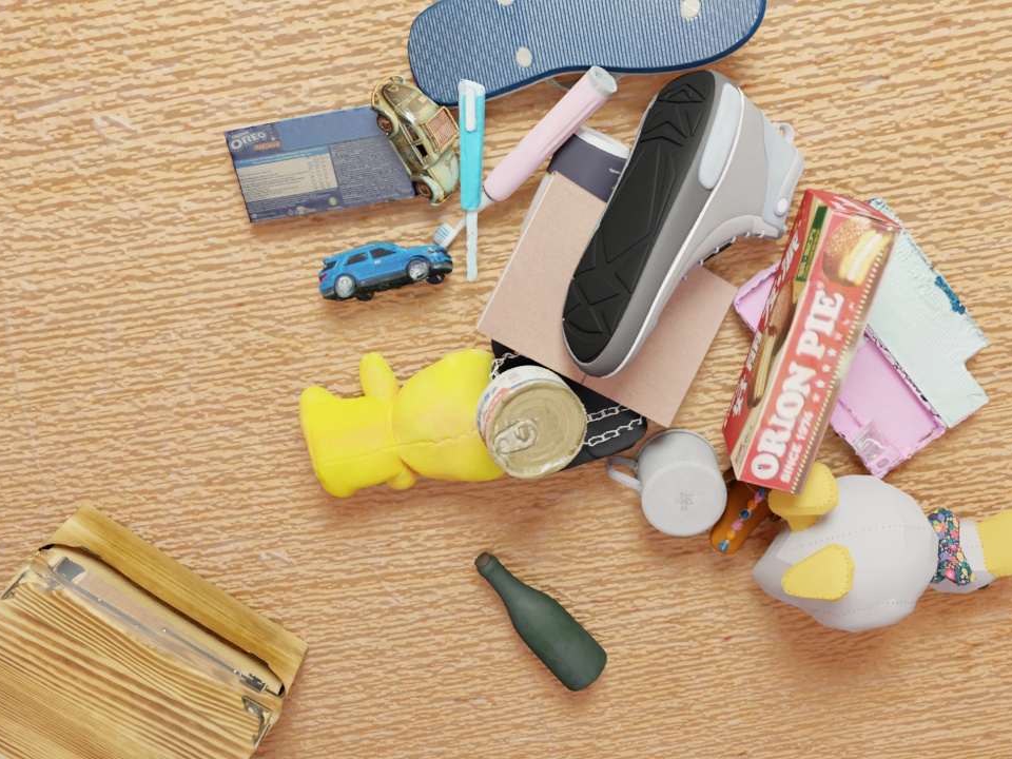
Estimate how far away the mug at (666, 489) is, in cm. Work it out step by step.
Edge pixels: (644, 442), (715, 524)
Real size across the line of sight ~ 10.3 cm
Size in pixels = sqrt((715 - 644)**2 + (524 - 442)**2) = 108 px
Focal length ~ 970 px
Depth = focal length * real size / size in pixels = 970 * 10.3 / 108 = 92.5 cm
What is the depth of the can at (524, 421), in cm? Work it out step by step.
Edge pixels: (531, 364), (531, 479)
Real size across the line of sight ~ 9.4 cm
Size in pixels = 479 - 364 = 115 px
Depth = focal length * real size / size in pixels = 970 * 9.4 / 115 = 79.3 cm
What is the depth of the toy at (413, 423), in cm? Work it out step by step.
Edge pixels: (300, 423), (476, 423)
Real size across the line of sight ~ 16.2 cm
Size in pixels = 476 - 300 = 176 px
Depth = focal length * real size / size in pixels = 970 * 16.2 / 176 = 89.3 cm
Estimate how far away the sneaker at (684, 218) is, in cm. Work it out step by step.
Edge pixels: (734, 84), (605, 378)
Real size across the line of sight ~ 26.3 cm
Size in pixels = sqrt((734 - 605)**2 + (378 - 84)**2) = 321 px
Depth = focal length * real size / size in pixels = 970 * 26.3 / 321 = 79.5 cm
